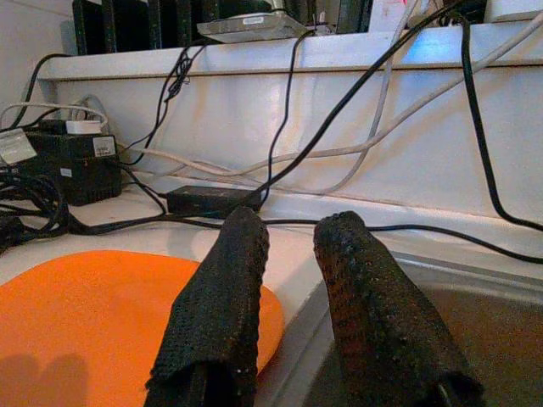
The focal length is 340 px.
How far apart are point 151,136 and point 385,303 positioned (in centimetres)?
55.3

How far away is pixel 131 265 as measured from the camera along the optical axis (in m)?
0.315

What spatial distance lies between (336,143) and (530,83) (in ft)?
0.671

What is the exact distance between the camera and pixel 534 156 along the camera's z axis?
34.5 centimetres

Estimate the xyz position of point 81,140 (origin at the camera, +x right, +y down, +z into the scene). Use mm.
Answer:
(-289, -93, 516)

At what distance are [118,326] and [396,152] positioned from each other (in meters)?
0.340

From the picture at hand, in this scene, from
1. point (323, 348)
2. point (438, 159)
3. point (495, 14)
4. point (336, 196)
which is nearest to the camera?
point (323, 348)

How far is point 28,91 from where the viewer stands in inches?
24.93

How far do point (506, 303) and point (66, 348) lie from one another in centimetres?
34.9

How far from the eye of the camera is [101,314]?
0.256 metres

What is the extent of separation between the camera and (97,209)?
1.677 feet

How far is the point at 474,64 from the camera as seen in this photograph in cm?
30.0

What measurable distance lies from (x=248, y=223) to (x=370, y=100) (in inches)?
13.85

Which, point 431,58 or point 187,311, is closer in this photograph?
point 187,311

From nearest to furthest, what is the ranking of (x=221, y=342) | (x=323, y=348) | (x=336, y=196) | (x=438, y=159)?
(x=221, y=342)
(x=323, y=348)
(x=438, y=159)
(x=336, y=196)

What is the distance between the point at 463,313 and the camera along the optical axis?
303 millimetres

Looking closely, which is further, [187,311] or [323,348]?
[323,348]

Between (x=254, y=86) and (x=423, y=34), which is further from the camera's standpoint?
(x=254, y=86)

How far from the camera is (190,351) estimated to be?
0.057 metres

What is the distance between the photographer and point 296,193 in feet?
1.552

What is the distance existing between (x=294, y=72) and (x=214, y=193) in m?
0.198

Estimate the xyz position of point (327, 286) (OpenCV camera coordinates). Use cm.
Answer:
(1.6, 2.4, 9.5)

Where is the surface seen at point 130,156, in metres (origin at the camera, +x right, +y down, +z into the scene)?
(-0.244, -0.077, 0.587)
